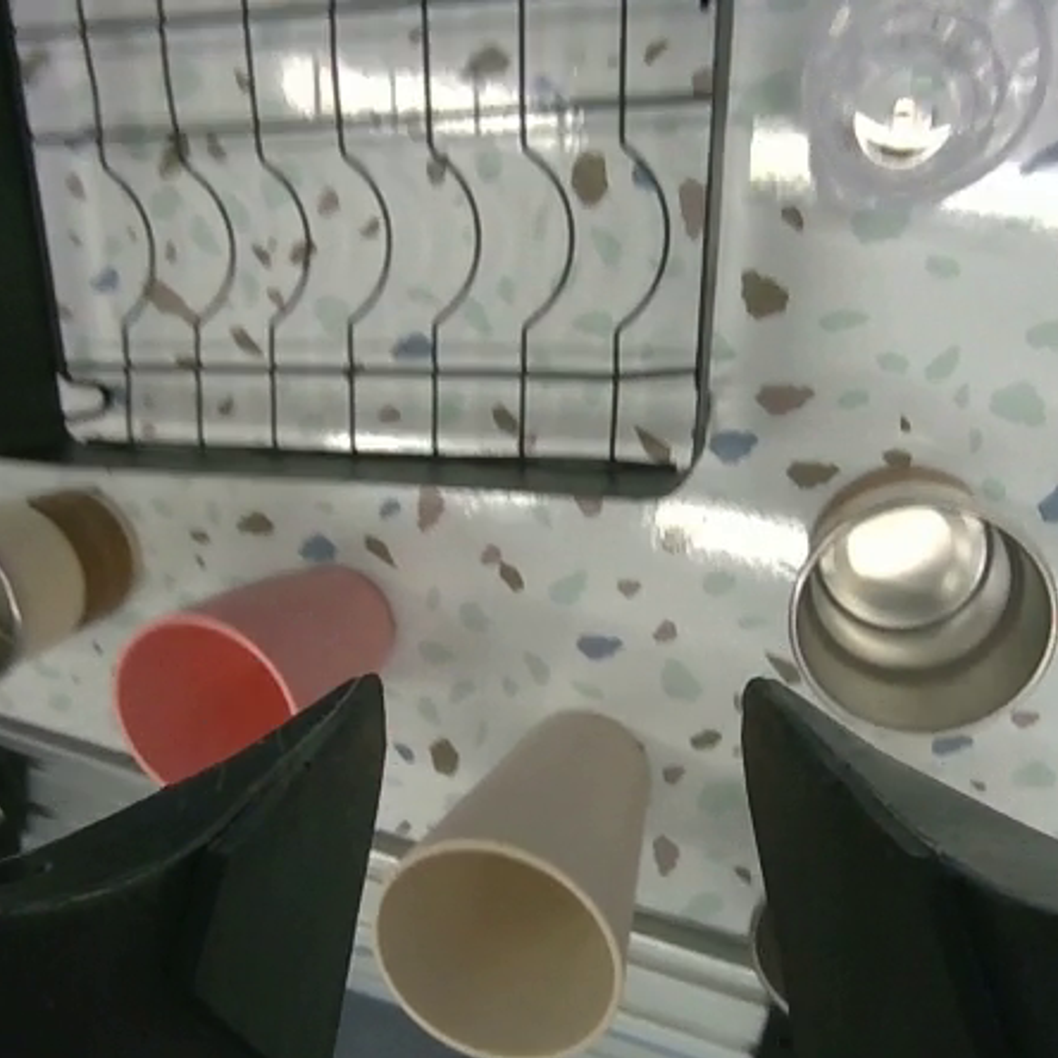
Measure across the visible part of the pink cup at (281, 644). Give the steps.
True size: about 11.6 cm
Edges: (122, 724), (382, 594)
Size in pixels = sqrt((382 - 122)^2 + (724 - 594)^2) = 291 px
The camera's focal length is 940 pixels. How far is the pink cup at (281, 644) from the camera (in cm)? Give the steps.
Distance from the camera = focal length * true size / size in pixels = 940 * 11.6 / 291 = 37.5 cm
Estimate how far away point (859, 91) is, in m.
0.32
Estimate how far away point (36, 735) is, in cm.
50.6
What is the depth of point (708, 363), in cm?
33.2
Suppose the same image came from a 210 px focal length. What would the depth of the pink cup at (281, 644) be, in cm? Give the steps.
Distance from the camera = focal length * true size / size in pixels = 210 * 11.6 / 291 = 8.4 cm
